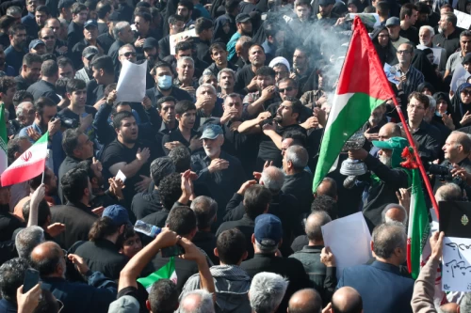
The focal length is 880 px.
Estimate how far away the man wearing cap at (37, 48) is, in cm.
1415.6
